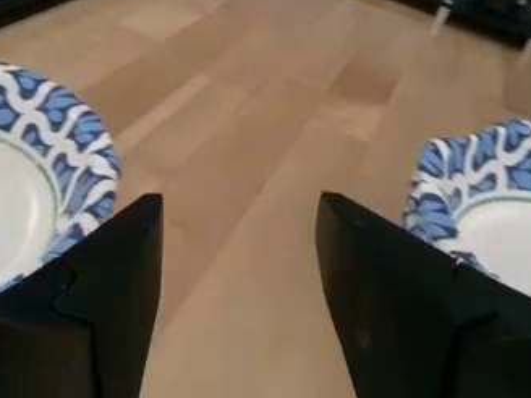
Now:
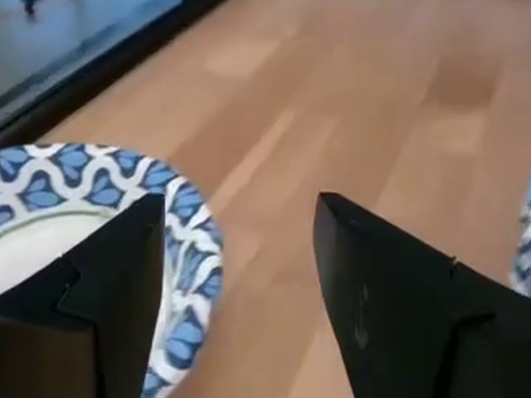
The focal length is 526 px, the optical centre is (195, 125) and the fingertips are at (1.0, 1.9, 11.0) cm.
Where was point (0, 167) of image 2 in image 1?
out of view
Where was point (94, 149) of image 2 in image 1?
out of view
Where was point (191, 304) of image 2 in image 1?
[79, 222]
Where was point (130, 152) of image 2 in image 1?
[33, 74]
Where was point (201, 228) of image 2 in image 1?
[99, 154]
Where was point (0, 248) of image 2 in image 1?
out of view
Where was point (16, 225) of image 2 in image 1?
out of view
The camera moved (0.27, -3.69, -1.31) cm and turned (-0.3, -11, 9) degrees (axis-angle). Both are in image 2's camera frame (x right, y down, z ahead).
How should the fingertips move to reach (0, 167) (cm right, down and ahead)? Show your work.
Match in image 1: out of view, so can't triangulate
Estimated depth: about 31.6 cm
Right of the camera = (x - centre x) * depth / focal length = (0 - 195) * 31.6 / 526 = -11.7 cm
Down from the camera = (y - centre y) * depth / focal length = (167 - 125) * 31.6 / 526 = 2.5 cm
Offset = (right, down, depth) - fingertips = (-11.7, 2.5, 31.6) - (1.0, 1.9, 11.0) = (-12.7, 0.6, 20.6) cm
Between the fingers? no
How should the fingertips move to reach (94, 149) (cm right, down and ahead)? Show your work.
Match in image 1: out of view, so can't triangulate
Estimated depth: about 32.5 cm
Right of the camera = (x - centre x) * depth / focal length = (94 - 195) * 32.5 / 526 = -6.2 cm
Down from the camera = (y - centre y) * depth / focal length = (149 - 125) * 32.5 / 526 = 1.5 cm
Offset = (right, down, depth) - fingertips = (-6.2, 1.5, 32.5) - (1.0, 1.9, 11.0) = (-7.2, -0.4, 21.5) cm
Between the fingers? no
